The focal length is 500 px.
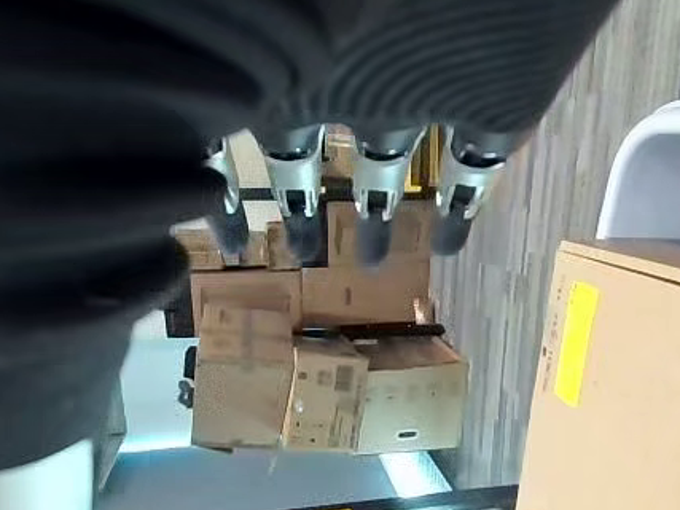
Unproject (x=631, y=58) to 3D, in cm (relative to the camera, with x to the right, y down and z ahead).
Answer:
(58.8, -39.3, 113.7)

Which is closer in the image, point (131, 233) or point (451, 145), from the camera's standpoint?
point (131, 233)

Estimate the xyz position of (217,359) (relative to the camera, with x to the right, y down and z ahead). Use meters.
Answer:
(-0.404, 0.344, 1.615)

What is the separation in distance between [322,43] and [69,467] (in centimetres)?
7.6

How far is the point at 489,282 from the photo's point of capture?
1.704m

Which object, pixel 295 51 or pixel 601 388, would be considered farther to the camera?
pixel 601 388

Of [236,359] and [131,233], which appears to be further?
[236,359]

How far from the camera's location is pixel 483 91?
8.9 centimetres

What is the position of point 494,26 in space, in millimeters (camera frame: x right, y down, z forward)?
(21, -31, 76)

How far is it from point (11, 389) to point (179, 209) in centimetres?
3.4

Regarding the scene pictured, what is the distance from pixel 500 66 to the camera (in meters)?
0.084

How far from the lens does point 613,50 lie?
118.7cm

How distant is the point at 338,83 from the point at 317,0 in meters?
0.017

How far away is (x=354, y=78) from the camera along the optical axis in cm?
8.1

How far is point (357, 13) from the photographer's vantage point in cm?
6.9

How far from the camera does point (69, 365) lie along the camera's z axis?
0.069 m

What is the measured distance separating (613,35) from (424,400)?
114.4 cm

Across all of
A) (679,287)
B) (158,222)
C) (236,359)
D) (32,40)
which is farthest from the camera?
(236,359)

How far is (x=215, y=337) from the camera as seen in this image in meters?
1.696

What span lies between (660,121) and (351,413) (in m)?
1.402

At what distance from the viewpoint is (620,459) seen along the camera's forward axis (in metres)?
0.417

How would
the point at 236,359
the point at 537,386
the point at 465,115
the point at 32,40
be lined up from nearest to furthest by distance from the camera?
the point at 32,40, the point at 465,115, the point at 537,386, the point at 236,359

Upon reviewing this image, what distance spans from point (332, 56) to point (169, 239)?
0.119 ft
